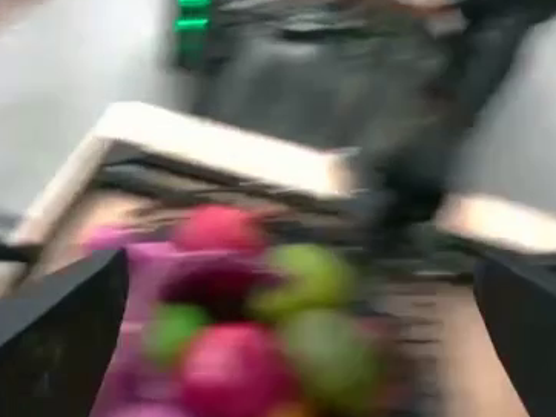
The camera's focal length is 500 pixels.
offset from gripper axis to the green fruit @ (180, 321) (cm) = 8.0 left, then 17.9 down
axial distance tip to the green fruit @ (180, 321) (cm) = 23.7
